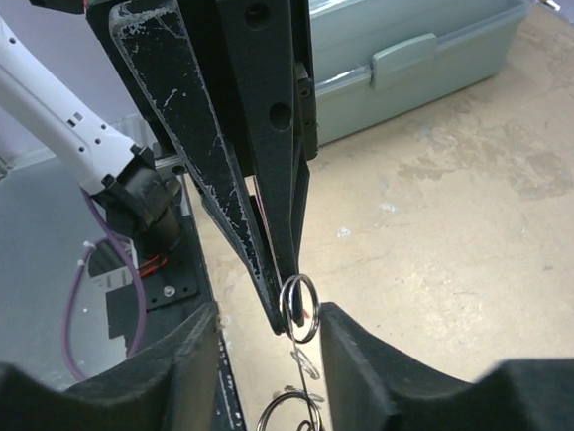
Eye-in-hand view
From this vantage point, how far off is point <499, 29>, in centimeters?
approximately 60.0 centimeters
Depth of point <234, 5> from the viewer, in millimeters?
approximately 123 millimeters
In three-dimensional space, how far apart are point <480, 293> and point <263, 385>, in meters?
approximately 0.258 meters
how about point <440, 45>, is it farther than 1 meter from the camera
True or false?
false
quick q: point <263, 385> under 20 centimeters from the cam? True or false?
false
